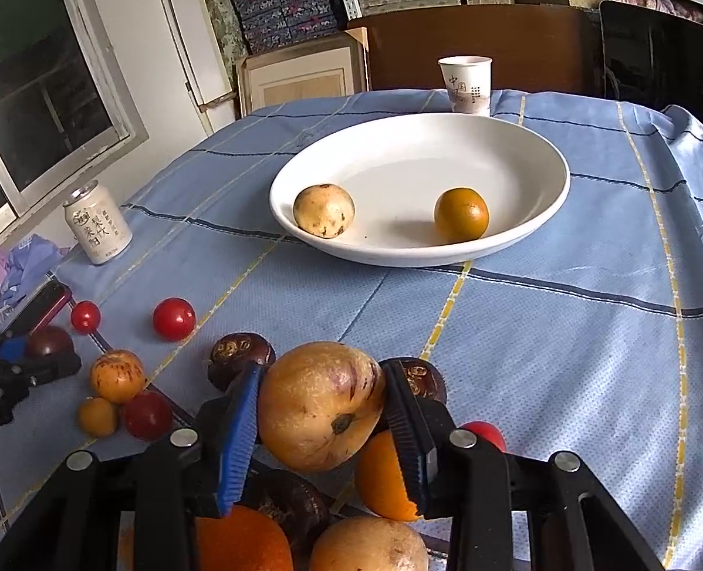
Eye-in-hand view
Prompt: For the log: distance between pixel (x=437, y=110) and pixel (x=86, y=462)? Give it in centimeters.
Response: 55.5

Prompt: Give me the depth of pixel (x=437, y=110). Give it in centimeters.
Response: 48.5

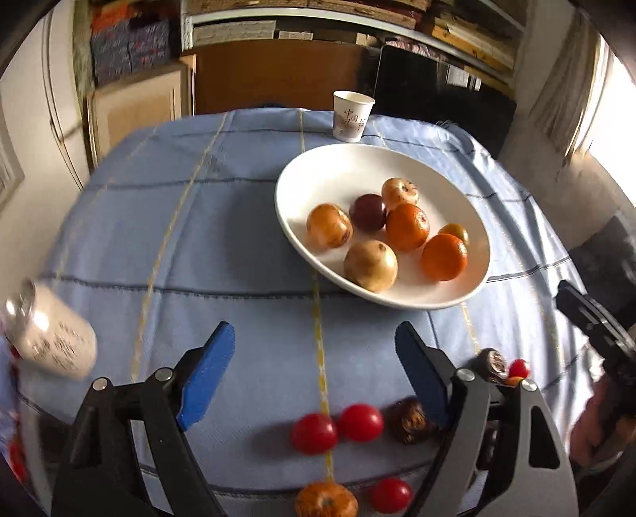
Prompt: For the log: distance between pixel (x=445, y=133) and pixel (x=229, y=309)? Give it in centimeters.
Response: 63.3

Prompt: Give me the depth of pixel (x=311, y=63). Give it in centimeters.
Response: 85.7

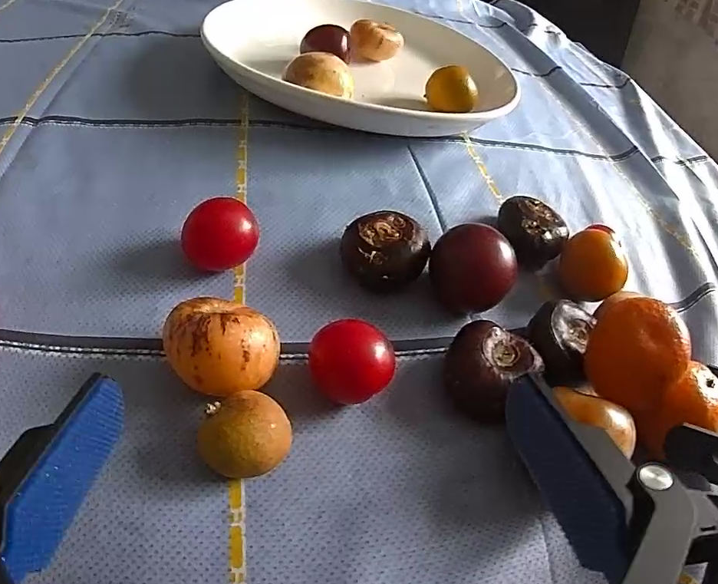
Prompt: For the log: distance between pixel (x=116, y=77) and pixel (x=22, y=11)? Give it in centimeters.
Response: 26.1

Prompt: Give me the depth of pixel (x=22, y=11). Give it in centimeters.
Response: 36.2

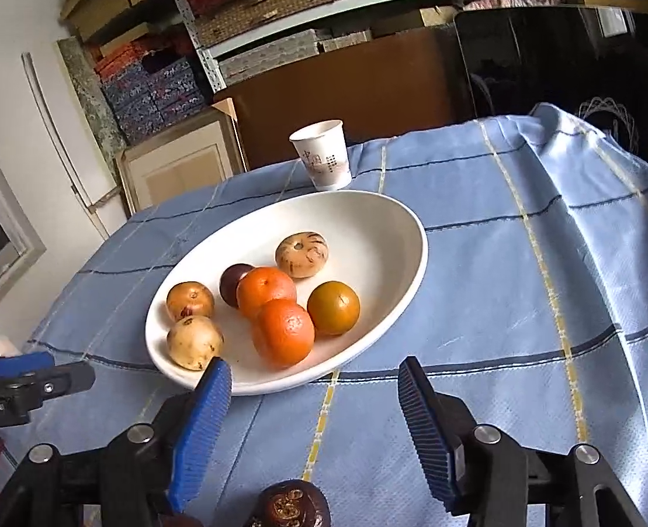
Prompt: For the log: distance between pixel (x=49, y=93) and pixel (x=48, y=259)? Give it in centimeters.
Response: 73.0

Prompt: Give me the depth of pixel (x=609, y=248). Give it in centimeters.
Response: 23.2

